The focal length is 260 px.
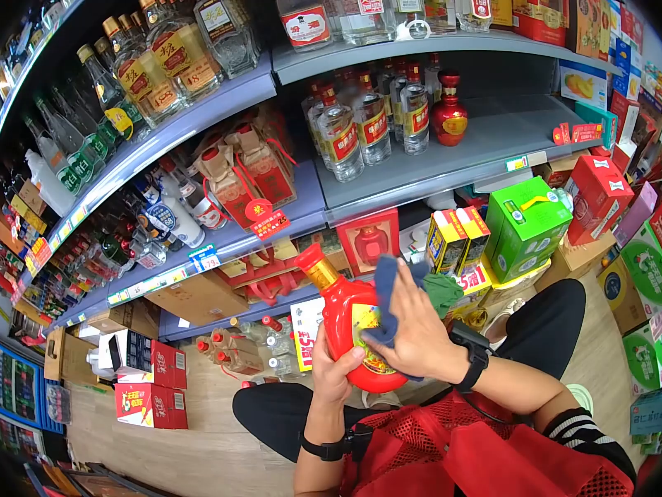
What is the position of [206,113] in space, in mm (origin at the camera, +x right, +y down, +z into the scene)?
(-211, -227, 351)

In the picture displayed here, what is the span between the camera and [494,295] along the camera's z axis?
73.8 centimetres

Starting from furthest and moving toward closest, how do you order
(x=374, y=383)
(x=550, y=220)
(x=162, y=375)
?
(x=162, y=375) > (x=550, y=220) > (x=374, y=383)

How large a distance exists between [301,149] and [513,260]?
28.54 inches

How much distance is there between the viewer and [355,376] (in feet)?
0.97

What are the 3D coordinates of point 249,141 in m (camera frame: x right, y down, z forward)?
(-0.170, -0.223, 0.482)

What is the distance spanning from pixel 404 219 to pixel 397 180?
0.989ft

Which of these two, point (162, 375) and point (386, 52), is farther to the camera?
point (162, 375)

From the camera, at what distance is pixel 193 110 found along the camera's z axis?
0.35 metres

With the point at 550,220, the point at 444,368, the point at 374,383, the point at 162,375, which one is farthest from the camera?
the point at 162,375

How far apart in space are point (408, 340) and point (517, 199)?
0.56 metres

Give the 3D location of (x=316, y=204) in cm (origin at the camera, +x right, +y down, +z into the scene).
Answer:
(-3.7, -10.8, 62.6)

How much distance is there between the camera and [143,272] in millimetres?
681

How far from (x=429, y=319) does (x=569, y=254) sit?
30.07 inches

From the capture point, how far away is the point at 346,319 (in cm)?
30.2

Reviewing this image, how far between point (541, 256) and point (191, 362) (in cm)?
148.1

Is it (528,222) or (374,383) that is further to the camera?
(528,222)

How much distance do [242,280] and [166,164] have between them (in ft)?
1.52

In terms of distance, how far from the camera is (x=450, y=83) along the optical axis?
0.48 metres

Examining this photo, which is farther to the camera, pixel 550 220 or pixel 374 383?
pixel 550 220

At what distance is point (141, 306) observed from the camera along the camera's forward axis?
2.901ft

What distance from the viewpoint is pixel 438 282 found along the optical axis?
0.62 metres

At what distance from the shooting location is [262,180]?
568 mm
